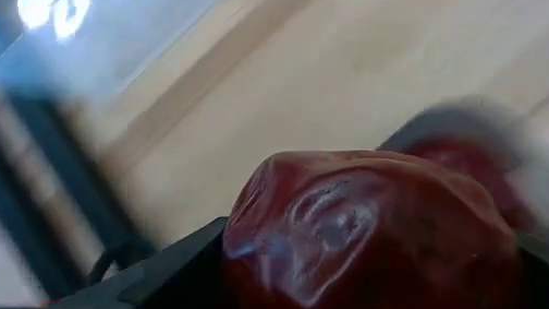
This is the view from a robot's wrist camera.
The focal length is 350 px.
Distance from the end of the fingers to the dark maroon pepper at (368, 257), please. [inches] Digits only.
1.7
